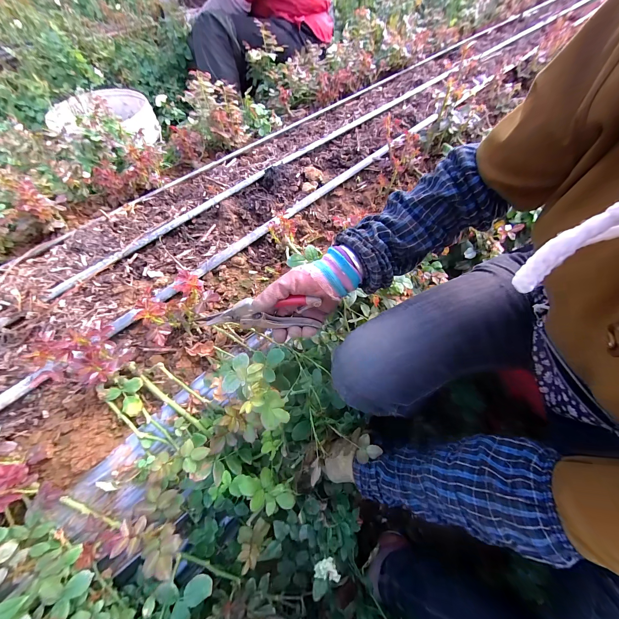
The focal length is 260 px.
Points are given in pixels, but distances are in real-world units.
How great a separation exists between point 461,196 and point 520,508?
12.81 inches

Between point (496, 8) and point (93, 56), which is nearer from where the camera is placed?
point (93, 56)

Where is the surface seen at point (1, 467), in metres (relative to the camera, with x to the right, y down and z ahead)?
(-0.355, 0.182, 0.299)

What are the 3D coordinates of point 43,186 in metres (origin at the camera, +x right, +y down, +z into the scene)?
(-0.608, -0.281, 0.595)

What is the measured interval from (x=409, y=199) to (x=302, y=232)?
0.282 meters

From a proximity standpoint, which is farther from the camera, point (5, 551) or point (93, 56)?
point (93, 56)

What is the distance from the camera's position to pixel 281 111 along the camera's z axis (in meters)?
0.890

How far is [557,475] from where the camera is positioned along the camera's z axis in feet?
0.774

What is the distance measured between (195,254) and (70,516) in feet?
1.423

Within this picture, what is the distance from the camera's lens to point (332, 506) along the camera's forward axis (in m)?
0.482

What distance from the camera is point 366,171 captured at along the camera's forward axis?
0.677 metres

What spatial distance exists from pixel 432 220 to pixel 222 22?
1.122 m

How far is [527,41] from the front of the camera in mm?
1259

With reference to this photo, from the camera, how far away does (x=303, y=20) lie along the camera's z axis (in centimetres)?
103.0

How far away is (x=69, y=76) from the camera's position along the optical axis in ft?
2.972

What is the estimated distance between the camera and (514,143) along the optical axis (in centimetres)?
24.6

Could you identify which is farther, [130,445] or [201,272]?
[201,272]

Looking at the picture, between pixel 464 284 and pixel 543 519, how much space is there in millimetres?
264

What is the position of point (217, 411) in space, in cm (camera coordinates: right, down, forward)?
(-14.7, 16.3, 41.6)

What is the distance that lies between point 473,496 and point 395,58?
1.506 m

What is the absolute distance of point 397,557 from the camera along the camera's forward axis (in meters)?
0.455

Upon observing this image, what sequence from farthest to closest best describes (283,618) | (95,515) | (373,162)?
(373,162)
(283,618)
(95,515)

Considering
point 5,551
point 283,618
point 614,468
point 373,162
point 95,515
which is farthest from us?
point 373,162
